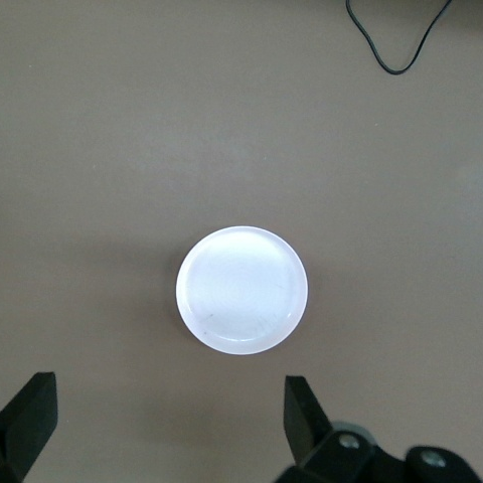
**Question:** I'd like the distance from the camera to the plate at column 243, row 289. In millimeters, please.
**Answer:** About 564mm from the camera.

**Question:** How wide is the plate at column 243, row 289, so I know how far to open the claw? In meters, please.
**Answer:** About 0.185m across.

